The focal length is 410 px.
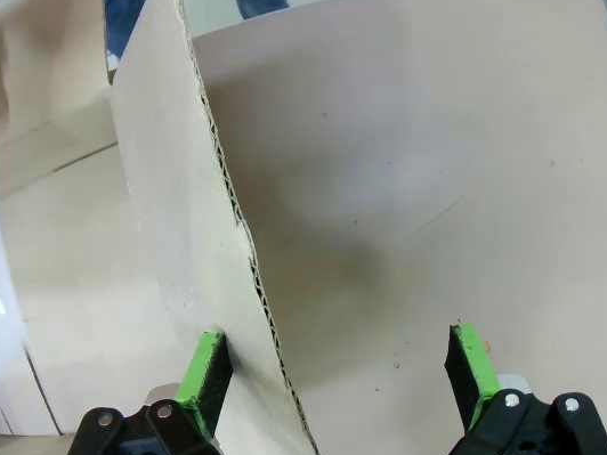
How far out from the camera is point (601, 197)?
0.967 feet

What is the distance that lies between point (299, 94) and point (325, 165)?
0.197 ft

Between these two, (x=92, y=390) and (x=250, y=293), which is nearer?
(x=250, y=293)

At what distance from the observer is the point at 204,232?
132 mm

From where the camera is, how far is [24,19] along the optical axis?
22.9cm

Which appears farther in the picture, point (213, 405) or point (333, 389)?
point (333, 389)

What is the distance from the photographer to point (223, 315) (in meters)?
0.140

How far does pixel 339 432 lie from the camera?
0.320 m

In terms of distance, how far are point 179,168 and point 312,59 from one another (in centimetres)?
20.7

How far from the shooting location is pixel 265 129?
12.23 inches

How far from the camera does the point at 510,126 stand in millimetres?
298

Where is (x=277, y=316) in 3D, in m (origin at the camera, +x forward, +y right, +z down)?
(0.318, -0.020, 0.070)

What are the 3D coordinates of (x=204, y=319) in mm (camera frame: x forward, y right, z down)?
(160, -40, 37)

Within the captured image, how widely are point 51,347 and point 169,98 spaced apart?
31.6 cm

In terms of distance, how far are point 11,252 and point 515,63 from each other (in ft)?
1.590

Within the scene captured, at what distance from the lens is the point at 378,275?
1.021 feet

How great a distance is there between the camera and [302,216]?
1.025 ft

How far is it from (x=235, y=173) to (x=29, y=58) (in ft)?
0.596

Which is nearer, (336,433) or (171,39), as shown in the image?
(171,39)

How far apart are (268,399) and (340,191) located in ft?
0.665

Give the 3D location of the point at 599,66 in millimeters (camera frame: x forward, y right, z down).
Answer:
(288, 270, -147)
